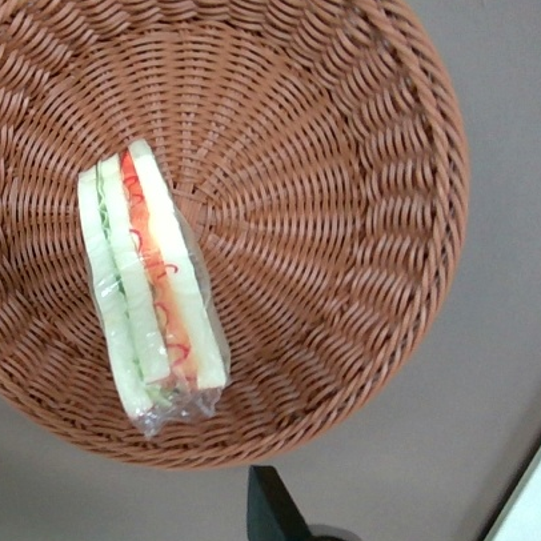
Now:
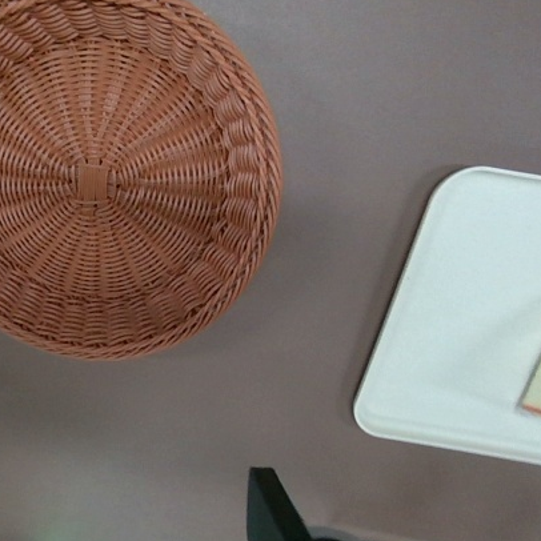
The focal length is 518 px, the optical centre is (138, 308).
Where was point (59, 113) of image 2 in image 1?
[149, 115]
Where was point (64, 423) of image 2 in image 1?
[64, 538]
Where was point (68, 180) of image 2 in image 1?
hidden
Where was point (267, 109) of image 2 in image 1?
[462, 146]
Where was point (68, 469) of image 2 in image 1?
out of view
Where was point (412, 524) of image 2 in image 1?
out of view
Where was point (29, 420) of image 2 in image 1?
[17, 527]
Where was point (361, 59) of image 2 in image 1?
out of view
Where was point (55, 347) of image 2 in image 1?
[83, 439]
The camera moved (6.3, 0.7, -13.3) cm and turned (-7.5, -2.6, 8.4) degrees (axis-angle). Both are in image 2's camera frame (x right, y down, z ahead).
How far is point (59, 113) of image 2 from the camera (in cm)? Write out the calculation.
Same point in image 1: (149, 115)
Lens distortion: small
Corrected for the turn = (149, 115) rotated by (7.5, 2.6, -8.4) degrees = (139, 32)
Disparity in y = 32 - 113 = -81 px
Pixels from centre = 32 - 308 = -276 px
Depth = (focal length · move down - pixels from centre · move ahead) / disparity = (518 · 0.7 - (-276) · (-13.3)) / (-81) = (362.6 - 3670.8) / (-81) = -3308.2 / (-81) = 40.8 cm
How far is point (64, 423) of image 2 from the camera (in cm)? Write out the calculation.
Same point in image 1: (64, 538)
Lens distortion: small
Corrected for the turn = (64, 538) rotated by (7.5, 2.6, -8.4) degrees = (118, 466)
Disparity in x = 118 - 64 = 54 px
Pixels from centre = 118 - 138 = -20 px
Depth = (focal length · move right - pixels from centre · move ahead) / disparity = (518 · 6.3 - (-20) · (-13.3)) / 54 = (3263.4 - 266) / 54 = 2997.4 / 54 = 55.5 cm
